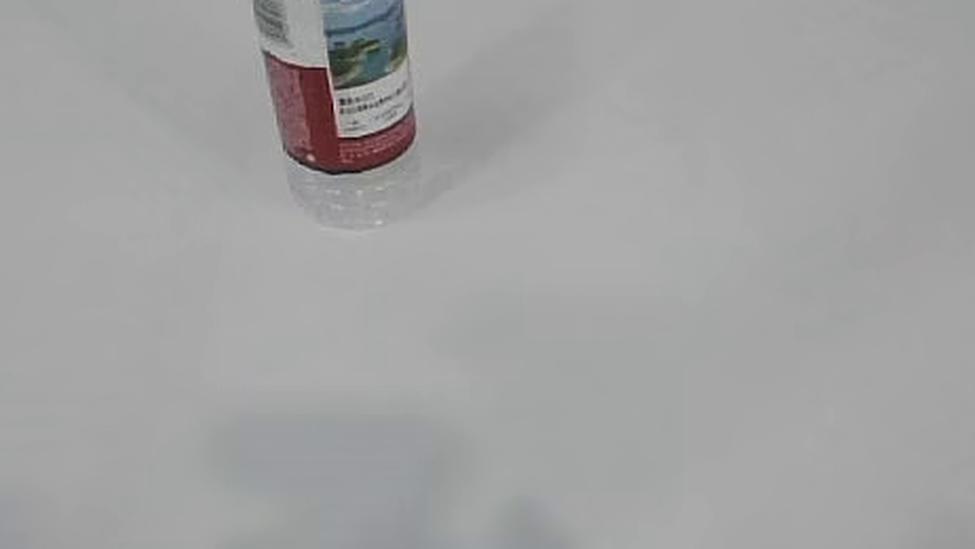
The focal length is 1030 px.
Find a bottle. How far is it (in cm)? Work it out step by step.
Position in the image: (336, 81)
Opposite edges: (273, 94), (409, 81)
Size in pixels = sqrt((409 - 273)^2 + (94 - 81)^2) = 137 px
Actual size: about 5.7 cm
Depth = focal length * actual size / size in pixels = 1030 * 5.7 / 137 = 42.9 cm
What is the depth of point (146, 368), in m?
0.433
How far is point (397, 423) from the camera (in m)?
0.418
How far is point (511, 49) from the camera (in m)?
0.581
